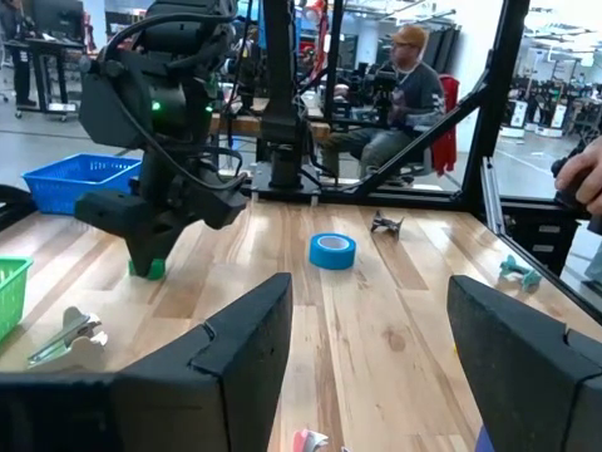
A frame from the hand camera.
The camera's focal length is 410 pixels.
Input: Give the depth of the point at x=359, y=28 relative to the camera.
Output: Close to 133.4 inches.
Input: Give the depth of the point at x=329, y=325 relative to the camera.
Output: Close to 16.4 inches.
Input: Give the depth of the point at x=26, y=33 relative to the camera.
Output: Close to 154.7 inches.
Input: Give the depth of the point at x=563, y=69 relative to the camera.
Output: Close to 136.2 inches.
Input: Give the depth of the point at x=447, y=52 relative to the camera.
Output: Close to 140.3 inches.
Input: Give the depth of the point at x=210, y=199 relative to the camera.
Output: Close to 16.6 inches.
